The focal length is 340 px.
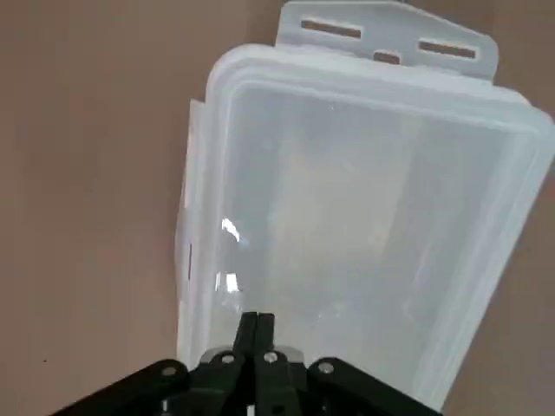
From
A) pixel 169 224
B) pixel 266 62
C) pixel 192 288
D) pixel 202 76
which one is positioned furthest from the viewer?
pixel 169 224

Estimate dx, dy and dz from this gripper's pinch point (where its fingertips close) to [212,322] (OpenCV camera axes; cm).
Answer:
(-3.4, 1.8, 5.9)

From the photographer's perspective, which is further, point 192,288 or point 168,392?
point 192,288

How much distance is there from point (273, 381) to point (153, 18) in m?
0.250

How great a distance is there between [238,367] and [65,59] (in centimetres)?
26.0

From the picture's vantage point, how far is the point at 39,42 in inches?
9.62

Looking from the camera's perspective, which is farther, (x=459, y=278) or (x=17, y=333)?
(x=17, y=333)

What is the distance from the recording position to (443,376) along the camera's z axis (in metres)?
0.209

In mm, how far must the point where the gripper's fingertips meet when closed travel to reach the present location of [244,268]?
110

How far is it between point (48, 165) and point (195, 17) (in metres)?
0.171

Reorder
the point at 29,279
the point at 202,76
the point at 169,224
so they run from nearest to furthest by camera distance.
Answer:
1. the point at 202,76
2. the point at 169,224
3. the point at 29,279

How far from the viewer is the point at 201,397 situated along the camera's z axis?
8.2 centimetres

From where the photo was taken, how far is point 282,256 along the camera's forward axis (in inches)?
10.43

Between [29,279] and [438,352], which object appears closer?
[438,352]

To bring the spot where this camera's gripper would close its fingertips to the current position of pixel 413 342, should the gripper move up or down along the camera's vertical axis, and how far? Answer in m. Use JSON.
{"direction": "down", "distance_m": 0.048}

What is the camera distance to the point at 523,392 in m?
0.349

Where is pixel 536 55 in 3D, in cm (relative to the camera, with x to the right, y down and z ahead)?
(18.4, -11.0, 23.9)

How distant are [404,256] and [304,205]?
8.6cm

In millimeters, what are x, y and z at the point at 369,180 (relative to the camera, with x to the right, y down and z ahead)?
(67, -21, 248)

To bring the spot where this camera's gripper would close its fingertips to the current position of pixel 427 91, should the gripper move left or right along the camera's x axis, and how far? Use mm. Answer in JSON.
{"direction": "right", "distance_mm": 68}

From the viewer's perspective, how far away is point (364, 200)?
0.254m

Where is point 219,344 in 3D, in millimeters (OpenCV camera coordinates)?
(-43, 98, 243)

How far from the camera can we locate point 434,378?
21.8cm

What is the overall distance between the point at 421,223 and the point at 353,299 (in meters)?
0.085

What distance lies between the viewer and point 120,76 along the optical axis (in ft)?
0.824

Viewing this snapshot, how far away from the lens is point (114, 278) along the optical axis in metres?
0.313

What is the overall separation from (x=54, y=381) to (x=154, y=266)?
193mm
